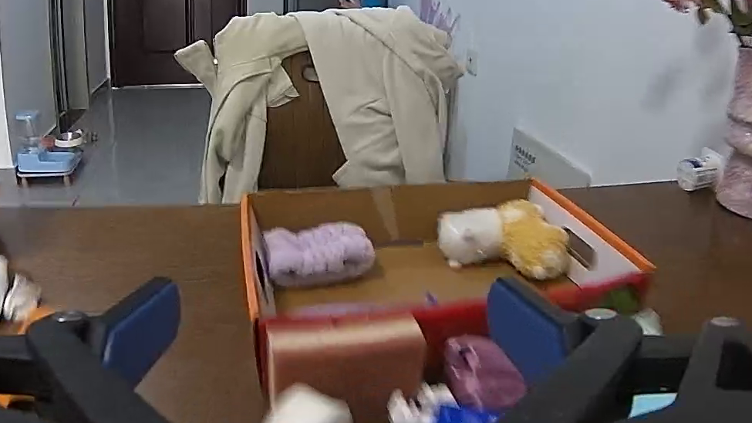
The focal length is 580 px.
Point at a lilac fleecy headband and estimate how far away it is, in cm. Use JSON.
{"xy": [320, 252], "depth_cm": 52.8}
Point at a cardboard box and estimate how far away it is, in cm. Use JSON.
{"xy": [609, 239], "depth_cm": 48.6}
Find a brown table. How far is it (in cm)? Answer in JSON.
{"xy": [154, 239], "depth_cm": 61.9}
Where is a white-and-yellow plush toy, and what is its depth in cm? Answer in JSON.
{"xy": [501, 235], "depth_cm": 56.6}
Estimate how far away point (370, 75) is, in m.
1.22
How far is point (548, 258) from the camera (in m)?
0.52
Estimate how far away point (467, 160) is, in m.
2.07
